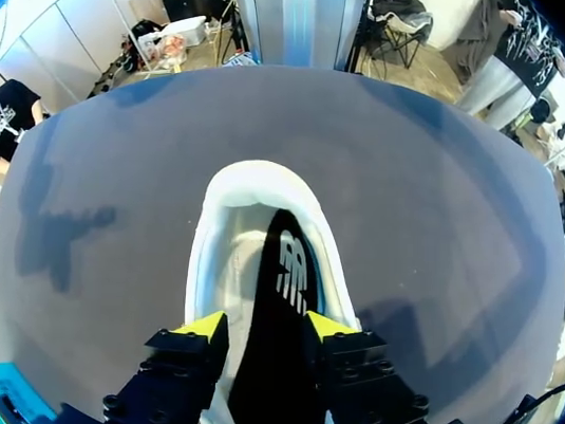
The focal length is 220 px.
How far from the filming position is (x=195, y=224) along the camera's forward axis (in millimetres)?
207

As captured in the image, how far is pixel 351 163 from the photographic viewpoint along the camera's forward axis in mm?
229

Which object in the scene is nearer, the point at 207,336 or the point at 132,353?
the point at 207,336

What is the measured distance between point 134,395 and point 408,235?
24.2 cm

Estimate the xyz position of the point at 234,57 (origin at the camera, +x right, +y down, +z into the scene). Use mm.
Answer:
(-207, -737, 859)

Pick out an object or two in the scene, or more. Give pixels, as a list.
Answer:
- black insole (284, 287)

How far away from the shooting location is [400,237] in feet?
0.67

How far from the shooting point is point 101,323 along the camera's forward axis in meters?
0.17

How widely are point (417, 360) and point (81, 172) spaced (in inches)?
19.70

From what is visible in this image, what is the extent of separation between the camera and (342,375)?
2.34 inches

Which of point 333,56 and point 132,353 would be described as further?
point 333,56

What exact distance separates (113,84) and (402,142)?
8.159ft

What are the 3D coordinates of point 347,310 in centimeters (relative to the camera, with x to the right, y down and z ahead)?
(3.5, 5.0, 10.5)

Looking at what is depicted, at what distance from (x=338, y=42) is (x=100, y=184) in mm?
673

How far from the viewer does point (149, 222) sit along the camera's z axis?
208mm

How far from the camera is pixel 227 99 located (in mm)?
261

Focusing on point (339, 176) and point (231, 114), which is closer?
point (339, 176)

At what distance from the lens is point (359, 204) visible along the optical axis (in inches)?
8.40
